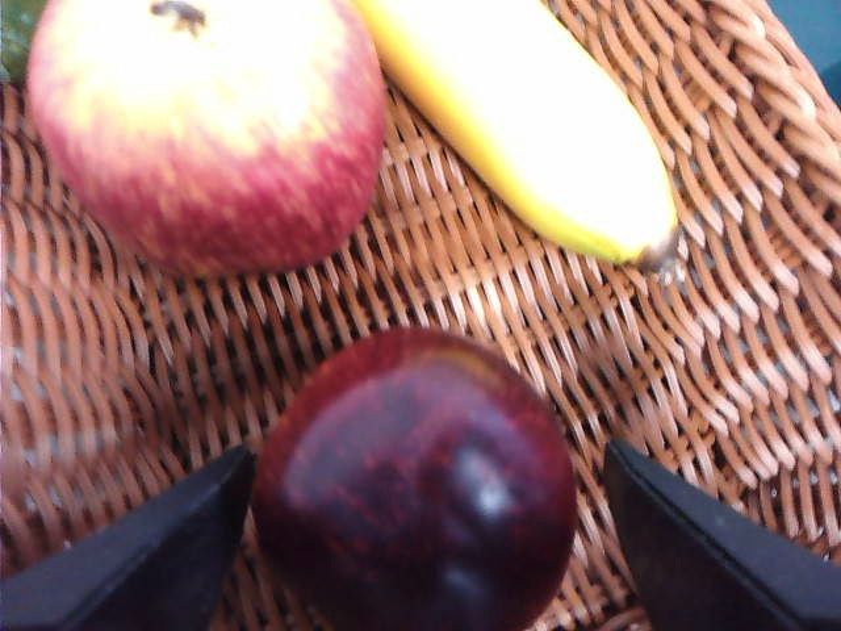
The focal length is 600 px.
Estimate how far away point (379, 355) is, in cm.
10.7
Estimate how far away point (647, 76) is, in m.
0.153
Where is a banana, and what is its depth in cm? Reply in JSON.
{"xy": [526, 118], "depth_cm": 13.9}
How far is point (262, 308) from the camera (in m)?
0.162
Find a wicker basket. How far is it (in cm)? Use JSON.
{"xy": [736, 263], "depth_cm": 14.5}
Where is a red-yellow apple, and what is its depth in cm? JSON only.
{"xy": [204, 125], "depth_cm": 10.6}
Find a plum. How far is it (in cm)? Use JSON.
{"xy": [414, 480], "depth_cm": 9.6}
